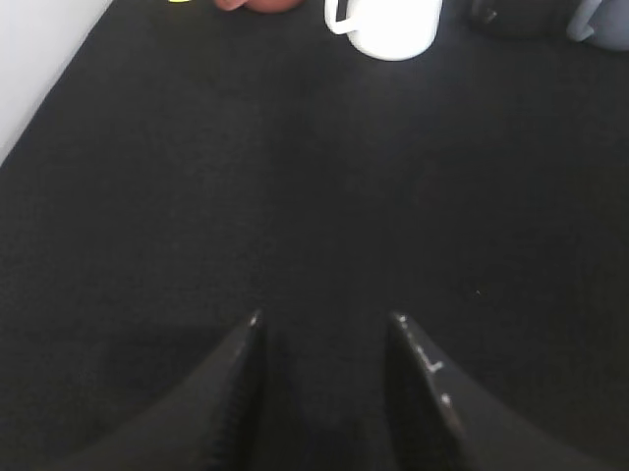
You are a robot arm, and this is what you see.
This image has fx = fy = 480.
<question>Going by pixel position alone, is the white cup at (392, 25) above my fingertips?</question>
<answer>Yes.</answer>
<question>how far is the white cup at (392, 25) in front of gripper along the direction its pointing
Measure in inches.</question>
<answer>13.9 inches.</answer>
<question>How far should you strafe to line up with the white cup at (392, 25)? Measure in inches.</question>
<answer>Right 2.5 inches.</answer>
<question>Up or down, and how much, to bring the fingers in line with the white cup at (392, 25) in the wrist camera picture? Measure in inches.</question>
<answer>Up 3.1 inches.</answer>
